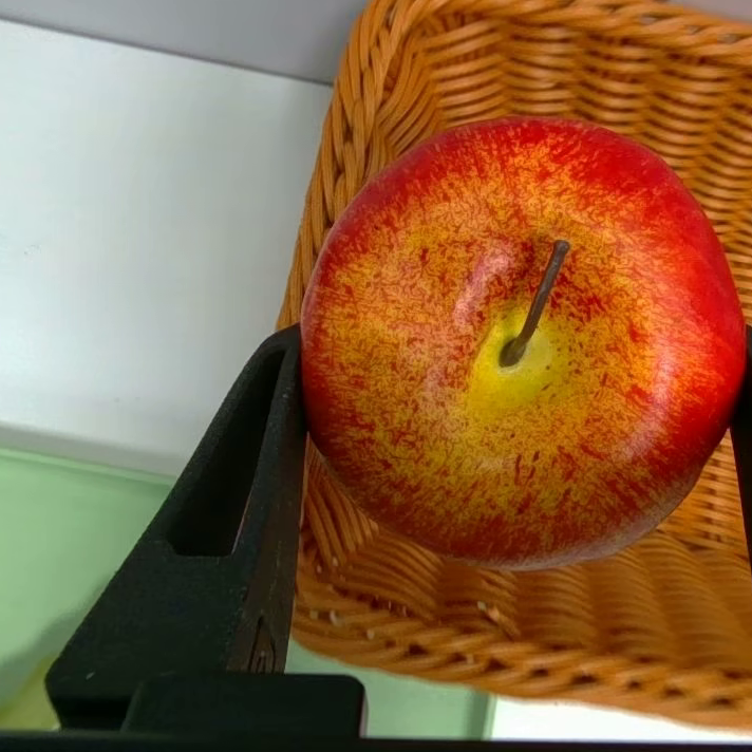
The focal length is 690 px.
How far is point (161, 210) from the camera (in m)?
0.273
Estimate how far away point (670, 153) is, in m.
0.241
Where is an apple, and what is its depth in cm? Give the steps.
Pixel: (519, 447)
Endpoints: (523, 117), (523, 568)
Size in pixels = 568 − 117 = 451 px
Physical size ≈ 6.9 cm
Depth = focal length × physical size ÷ size in pixels = 690 × 6.9 ÷ 451 = 10.6 cm
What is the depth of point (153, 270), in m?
0.270
